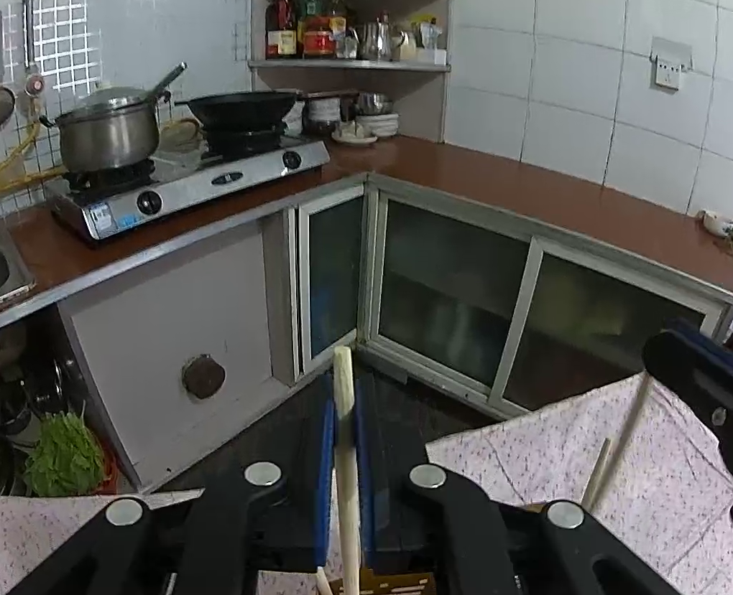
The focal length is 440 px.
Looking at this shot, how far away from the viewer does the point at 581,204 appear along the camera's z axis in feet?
3.78

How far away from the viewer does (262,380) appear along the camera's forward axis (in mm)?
1361

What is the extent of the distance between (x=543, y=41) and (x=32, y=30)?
5.293 feet

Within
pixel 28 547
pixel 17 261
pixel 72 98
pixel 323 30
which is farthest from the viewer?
pixel 323 30

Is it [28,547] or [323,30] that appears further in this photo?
[323,30]

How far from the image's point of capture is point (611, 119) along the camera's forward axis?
1.26m

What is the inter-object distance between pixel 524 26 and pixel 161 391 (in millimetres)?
1640

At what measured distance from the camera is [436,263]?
1.31 meters

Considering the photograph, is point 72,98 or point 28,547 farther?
point 72,98

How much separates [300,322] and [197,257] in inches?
16.16

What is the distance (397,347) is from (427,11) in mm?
1282

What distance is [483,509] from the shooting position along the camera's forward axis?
70 millimetres

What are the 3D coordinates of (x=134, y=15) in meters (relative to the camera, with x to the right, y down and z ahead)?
(-0.696, -0.855, 1.006)

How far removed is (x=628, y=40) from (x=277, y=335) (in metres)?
1.50

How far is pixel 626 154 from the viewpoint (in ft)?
4.20

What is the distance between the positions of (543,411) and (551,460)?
0.08 m

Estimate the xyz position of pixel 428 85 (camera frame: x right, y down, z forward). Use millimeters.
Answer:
(257, -845, 1623)

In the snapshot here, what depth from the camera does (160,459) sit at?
1.06m

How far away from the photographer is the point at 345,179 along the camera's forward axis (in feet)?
3.96

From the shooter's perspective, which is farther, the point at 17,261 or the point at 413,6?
the point at 413,6

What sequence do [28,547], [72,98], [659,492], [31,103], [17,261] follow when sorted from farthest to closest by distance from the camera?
[72,98] → [31,103] → [17,261] → [659,492] → [28,547]

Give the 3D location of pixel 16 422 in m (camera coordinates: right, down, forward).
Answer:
(-1.005, 0.377, 0.952)

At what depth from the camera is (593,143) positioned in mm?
1340
